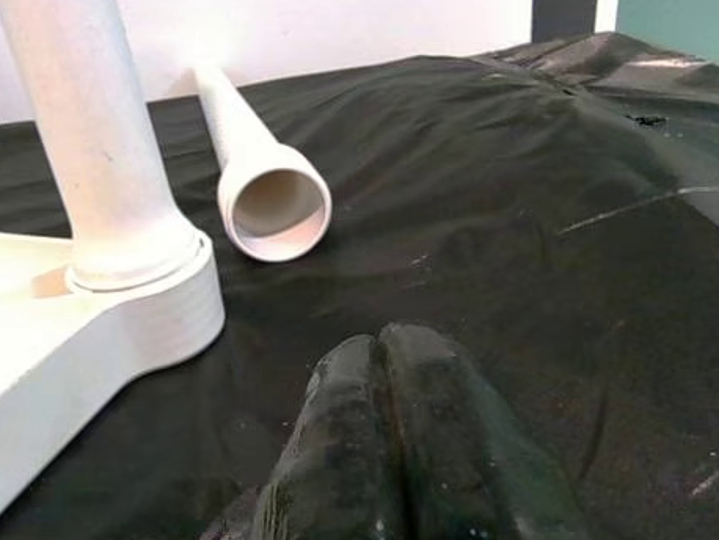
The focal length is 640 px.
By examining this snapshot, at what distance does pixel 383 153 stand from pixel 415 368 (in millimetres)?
299

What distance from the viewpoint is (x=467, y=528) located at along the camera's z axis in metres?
0.057

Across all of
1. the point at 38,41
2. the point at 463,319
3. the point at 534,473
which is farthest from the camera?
the point at 463,319

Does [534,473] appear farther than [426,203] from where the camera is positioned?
No

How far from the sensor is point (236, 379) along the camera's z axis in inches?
8.61

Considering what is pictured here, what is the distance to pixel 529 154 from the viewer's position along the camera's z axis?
344mm

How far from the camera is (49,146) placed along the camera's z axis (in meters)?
0.193

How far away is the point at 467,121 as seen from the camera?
39.0 centimetres

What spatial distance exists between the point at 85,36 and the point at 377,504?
0.174 meters

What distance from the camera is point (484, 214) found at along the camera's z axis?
0.302 meters

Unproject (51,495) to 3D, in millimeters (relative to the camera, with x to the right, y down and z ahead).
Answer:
(-91, 67, 182)

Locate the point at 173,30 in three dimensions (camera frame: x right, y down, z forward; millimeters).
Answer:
(-177, -227, 603)

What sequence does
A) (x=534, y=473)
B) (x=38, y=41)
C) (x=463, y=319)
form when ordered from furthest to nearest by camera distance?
(x=463, y=319)
(x=38, y=41)
(x=534, y=473)

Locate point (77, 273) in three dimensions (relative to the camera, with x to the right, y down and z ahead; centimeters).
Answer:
(-9.8, 0.1, 21.6)

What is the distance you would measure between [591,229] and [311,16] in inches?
17.43

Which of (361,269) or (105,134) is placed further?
(361,269)

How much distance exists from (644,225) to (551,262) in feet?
0.160

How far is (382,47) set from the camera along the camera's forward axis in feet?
2.161

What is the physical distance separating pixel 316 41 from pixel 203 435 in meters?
0.523

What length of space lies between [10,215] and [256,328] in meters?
0.214

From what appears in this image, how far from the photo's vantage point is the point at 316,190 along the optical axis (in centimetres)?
28.1

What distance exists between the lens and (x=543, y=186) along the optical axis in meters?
0.316

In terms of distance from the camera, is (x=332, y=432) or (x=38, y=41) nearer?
(x=332, y=432)
